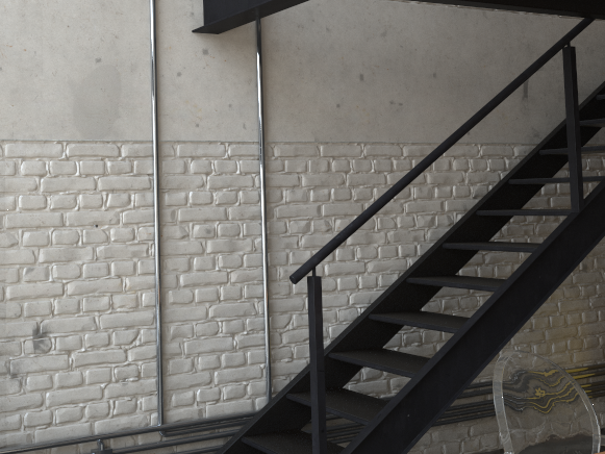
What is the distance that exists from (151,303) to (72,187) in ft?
2.15

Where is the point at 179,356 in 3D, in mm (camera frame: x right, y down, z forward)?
(-579, 605, 4386)

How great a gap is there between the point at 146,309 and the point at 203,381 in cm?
46

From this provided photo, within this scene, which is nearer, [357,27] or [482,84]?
[357,27]

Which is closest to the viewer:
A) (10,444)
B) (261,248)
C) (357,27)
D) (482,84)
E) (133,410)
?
(10,444)

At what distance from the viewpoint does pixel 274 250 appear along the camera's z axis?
4.65 m

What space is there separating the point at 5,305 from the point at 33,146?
27.5 inches

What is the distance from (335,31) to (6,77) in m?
1.78

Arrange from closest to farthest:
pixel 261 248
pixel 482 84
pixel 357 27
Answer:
pixel 261 248 < pixel 357 27 < pixel 482 84

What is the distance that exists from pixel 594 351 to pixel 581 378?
0.21 meters

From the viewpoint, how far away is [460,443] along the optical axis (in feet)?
17.4

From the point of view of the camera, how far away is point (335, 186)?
4847 mm

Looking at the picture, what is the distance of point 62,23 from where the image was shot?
4.04 metres

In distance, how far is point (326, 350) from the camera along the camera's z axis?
458 centimetres

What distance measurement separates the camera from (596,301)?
5.87 metres

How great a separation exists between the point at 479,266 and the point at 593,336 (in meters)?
1.00

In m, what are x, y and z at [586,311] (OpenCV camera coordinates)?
(1.72, 0.50, 5.83)

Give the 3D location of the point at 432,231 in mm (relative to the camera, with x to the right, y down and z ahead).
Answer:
(714, 20, 5185)

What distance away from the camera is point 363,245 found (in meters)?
4.95

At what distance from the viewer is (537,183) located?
5222 millimetres

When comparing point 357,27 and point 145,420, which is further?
point 357,27

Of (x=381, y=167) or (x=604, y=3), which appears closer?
(x=604, y=3)

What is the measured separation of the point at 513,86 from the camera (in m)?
4.23
